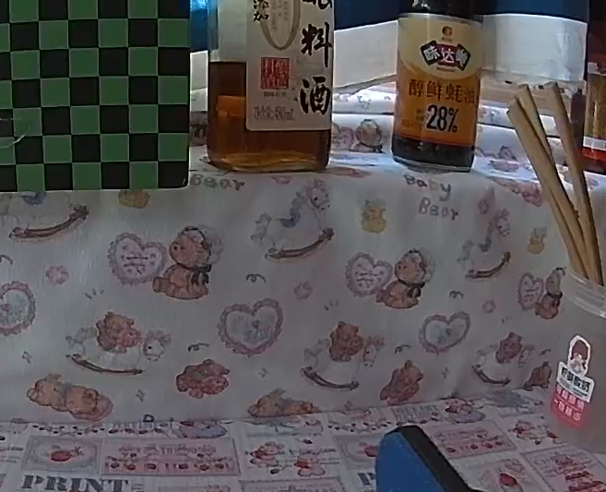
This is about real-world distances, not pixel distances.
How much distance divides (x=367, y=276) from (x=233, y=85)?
12.9cm

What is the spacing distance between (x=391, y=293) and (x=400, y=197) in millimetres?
56

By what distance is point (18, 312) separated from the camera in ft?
0.845

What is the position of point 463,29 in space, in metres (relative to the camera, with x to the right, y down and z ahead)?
(0.111, -0.135, 0.338)

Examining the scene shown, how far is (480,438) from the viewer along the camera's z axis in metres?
0.331

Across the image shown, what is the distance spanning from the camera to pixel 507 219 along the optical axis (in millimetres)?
349

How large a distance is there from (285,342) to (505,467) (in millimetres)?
152

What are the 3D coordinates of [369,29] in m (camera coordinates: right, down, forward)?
(0.053, -0.147, 0.373)

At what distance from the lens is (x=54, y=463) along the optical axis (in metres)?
0.258

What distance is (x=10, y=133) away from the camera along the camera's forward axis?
0.731 feet

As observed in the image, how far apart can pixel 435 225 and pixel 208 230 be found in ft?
0.441

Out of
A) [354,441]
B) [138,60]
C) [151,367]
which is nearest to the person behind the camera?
[138,60]

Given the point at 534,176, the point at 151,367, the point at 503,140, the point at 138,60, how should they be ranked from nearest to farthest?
the point at 138,60 → the point at 151,367 → the point at 534,176 → the point at 503,140

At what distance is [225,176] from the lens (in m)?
0.288

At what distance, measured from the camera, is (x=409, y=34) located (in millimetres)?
350

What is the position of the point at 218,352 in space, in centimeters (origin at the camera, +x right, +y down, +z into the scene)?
(-4.5, 5.8, 30.2)

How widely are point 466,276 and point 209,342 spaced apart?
163mm

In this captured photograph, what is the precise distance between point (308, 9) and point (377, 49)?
0.340 feet

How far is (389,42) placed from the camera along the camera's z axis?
15.04 inches

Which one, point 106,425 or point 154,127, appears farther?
point 106,425

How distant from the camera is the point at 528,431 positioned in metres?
0.341

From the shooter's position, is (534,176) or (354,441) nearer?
(354,441)

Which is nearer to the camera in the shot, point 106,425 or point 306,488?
point 306,488
